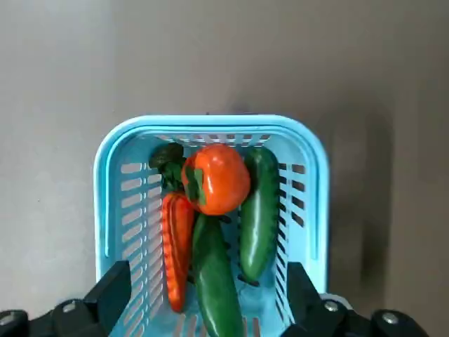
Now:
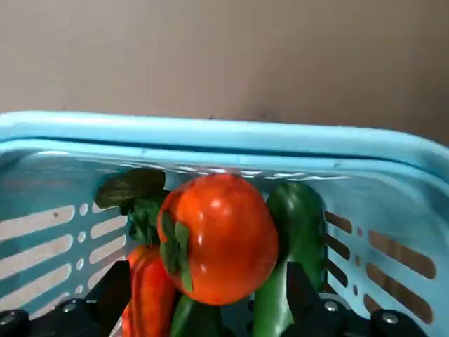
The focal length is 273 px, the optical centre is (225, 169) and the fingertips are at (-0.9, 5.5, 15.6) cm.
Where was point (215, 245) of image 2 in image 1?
[216, 179]
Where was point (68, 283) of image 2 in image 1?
[140, 204]
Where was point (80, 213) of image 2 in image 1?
[143, 167]
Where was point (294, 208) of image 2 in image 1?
[259, 162]
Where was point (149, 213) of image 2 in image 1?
[174, 172]
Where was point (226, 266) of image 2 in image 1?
[222, 190]
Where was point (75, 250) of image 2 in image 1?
[142, 187]
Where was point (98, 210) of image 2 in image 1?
[149, 168]
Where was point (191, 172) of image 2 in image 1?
[200, 143]
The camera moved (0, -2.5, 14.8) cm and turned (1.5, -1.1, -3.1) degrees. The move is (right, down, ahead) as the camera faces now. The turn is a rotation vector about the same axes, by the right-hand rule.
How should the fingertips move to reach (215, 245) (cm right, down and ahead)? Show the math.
Same point in image 1: (216, 179)
Lens distortion: small
Without the rotation = (216, 179) rotated by (-1.5, 1.1, 3.1) degrees = (221, 186)
Shift in y = 186 - 245 = -59 px
Pixels from centre = 186 - 169 = 17 px
Depth = (focal length * move down - pixels from centre * move ahead) / shift = (273 * (-2.5) - 17 * 14.8) / (-59) = (-682.5 - 251.6) / (-59) = -934.1 / (-59) = 15.8 cm
Right of the camera = (x - centre x) * depth / focal length = (215 - 225) * 15.8 / 273 = -0.6 cm
Down from the camera = (y - centre y) * depth / focal length = (245 - 169) * 15.8 / 273 = 4.4 cm
Offset = (right, down, depth) - fingertips = (-0.6, 4.4, 15.8) - (-0.9, 5.5, 15.6) = (0.3, -1.1, 0.2) cm
Between the fingers? maybe
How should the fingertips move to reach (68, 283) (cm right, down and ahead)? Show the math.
Same point in image 1: (140, 204)
Lens distortion: small
Without the rotation = (140, 204) rotated by (-1.5, 1.1, 3.1) degrees = (143, 207)
Shift in y = 207 - 283 = -76 px
Pixels from centre = 207 - 169 = 38 px
Depth = (focal length * move down - pixels from centre * move ahead) / shift = (273 * (-2.5) - 38 * 14.8) / (-76) = (-682.5 - 562.4) / (-76) = -1244.9 / (-76) = 16.4 cm
Right of the camera: about -9.6 cm
Down from the camera: about 6.9 cm
Offset = (right, down, depth) - fingertips = (-9.6, 6.9, 16.4) - (-0.9, 5.5, 15.6) = (-8.7, 1.4, 0.8) cm
Between the fingers? no
